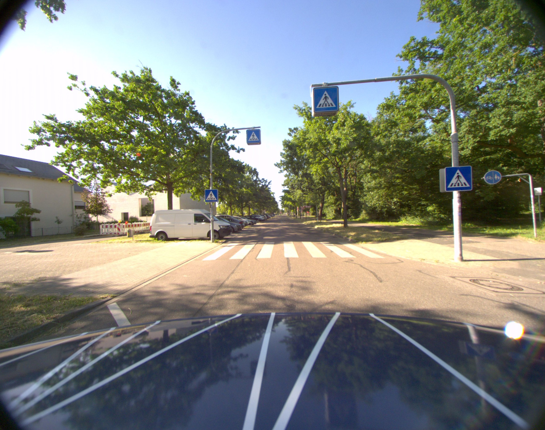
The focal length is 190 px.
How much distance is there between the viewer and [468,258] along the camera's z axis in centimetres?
656

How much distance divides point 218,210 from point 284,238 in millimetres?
57317

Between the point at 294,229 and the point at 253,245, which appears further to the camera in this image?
the point at 294,229

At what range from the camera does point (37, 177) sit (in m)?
21.9

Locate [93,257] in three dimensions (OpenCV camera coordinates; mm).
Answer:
(-8020, 1802, 8517)

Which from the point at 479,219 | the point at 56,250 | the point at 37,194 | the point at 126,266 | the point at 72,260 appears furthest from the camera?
the point at 37,194

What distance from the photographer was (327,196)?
133 ft

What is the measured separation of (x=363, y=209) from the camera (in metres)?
29.4

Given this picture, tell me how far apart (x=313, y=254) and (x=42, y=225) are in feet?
106

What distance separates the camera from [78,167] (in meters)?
16.4

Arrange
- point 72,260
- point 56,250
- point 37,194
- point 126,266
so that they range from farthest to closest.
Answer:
point 37,194 > point 56,250 > point 72,260 > point 126,266

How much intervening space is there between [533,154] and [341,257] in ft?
70.9

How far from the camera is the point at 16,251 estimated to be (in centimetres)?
1061

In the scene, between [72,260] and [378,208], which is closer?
[72,260]

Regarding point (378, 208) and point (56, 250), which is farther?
point (378, 208)

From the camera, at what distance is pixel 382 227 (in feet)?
58.2

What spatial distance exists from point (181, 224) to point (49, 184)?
2434 centimetres

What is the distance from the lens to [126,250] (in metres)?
10.1

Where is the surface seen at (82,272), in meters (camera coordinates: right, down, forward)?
(-6.28, 1.81, 6.29)

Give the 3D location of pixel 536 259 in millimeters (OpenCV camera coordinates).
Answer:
(8459, 1357, 6153)

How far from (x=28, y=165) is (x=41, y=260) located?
87.5 ft

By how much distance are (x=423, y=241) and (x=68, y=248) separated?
65.1 feet

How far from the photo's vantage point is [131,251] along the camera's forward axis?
974 cm
